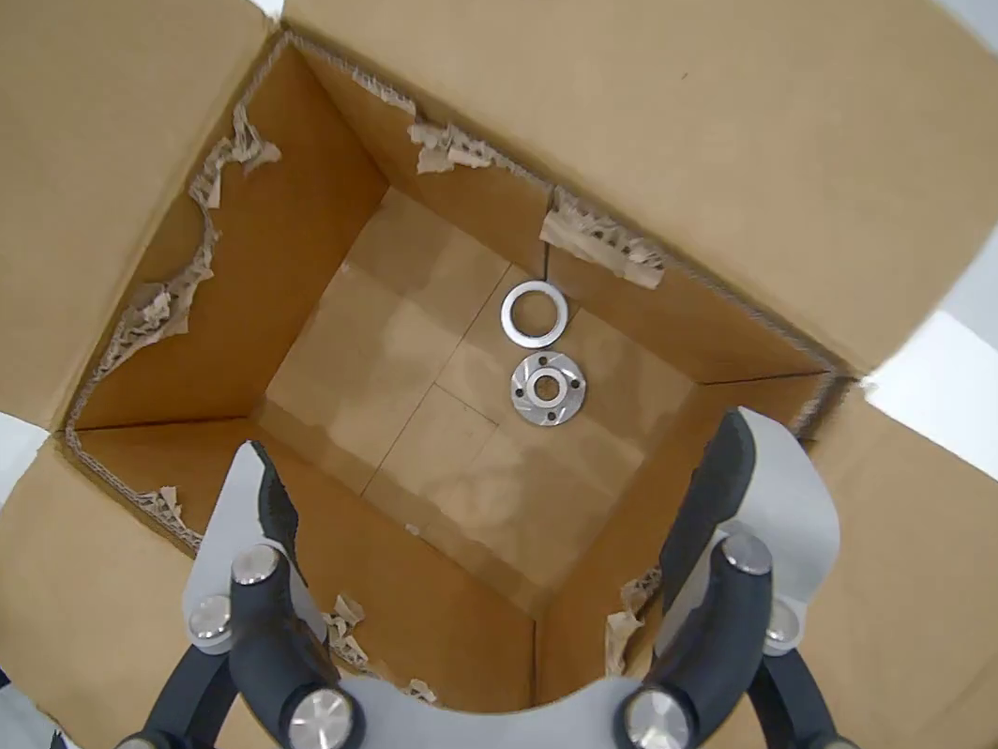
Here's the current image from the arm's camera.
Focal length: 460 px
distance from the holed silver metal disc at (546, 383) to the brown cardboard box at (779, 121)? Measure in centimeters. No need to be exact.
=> 22 cm
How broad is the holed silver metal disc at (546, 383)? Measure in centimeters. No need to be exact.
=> 6 cm
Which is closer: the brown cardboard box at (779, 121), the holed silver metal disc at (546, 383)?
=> The brown cardboard box
